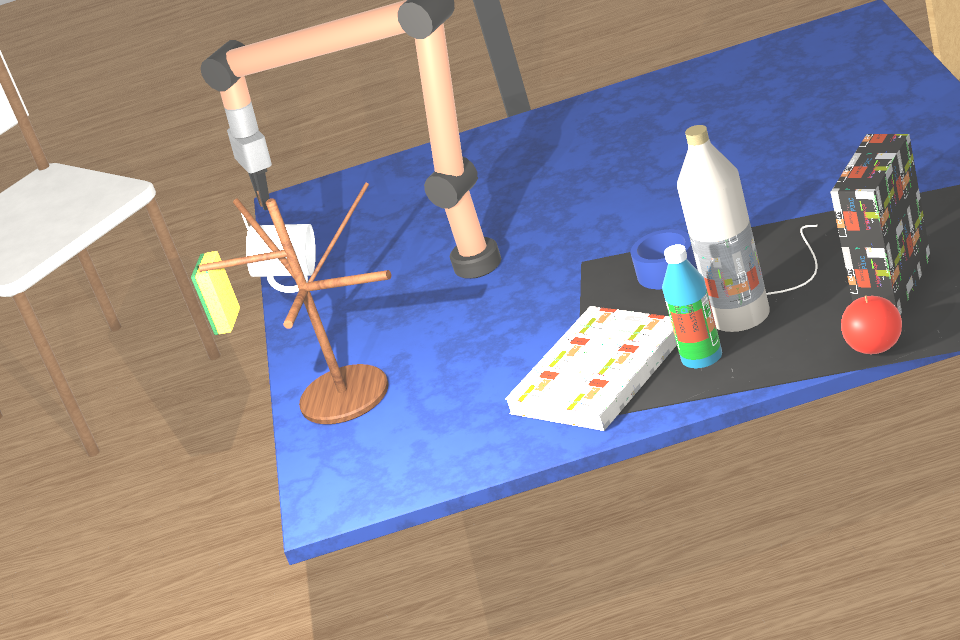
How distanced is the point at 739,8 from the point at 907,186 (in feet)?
8.628

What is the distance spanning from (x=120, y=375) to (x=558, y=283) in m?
1.740

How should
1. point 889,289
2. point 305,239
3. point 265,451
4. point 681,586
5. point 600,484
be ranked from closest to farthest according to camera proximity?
point 889,289 → point 305,239 → point 681,586 → point 600,484 → point 265,451

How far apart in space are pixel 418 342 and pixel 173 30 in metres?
3.590

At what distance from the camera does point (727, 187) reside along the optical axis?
102.67 inches

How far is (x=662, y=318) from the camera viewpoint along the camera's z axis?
9.048ft

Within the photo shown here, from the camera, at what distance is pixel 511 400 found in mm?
2687

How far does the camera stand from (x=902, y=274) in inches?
104.13

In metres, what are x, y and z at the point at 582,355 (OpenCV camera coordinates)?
(0.149, 0.052, 2.734)

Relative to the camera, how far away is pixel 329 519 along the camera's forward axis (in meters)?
2.615

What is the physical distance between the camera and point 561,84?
16.693ft

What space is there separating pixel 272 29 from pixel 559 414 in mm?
3625

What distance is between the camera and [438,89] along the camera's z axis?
2.883 metres

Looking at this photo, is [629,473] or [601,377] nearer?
[601,377]

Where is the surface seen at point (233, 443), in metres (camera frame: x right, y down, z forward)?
(-0.529, 0.265, 4.031)

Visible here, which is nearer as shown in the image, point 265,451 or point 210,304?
point 210,304

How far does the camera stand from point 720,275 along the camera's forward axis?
8.782 ft
